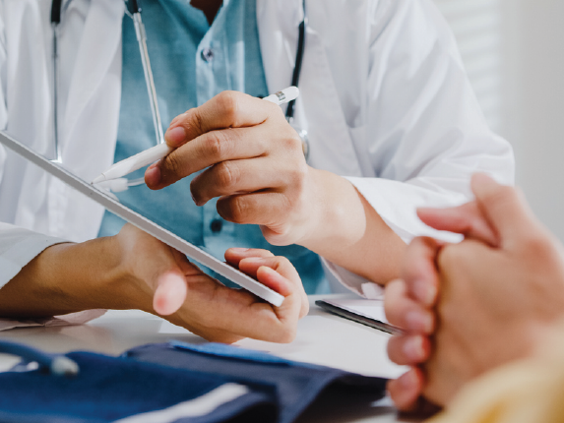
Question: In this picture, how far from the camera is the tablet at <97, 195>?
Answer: 35.7 centimeters

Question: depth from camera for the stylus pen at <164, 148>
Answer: 45.5 centimeters

